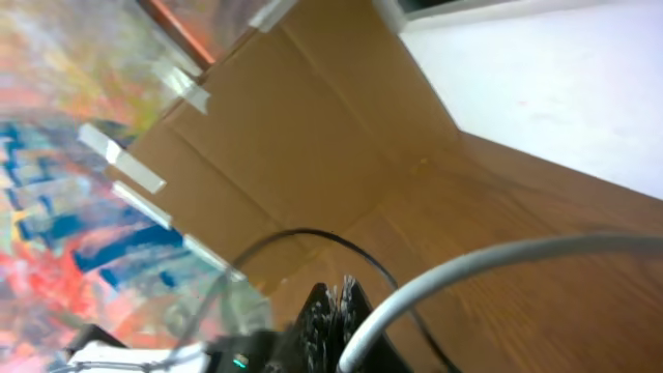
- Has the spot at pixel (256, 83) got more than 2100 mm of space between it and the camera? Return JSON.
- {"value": false}
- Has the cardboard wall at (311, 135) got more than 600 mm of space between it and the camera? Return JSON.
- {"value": true}
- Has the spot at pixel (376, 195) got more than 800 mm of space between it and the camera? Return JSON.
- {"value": true}
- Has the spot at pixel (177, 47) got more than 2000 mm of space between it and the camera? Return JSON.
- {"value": false}
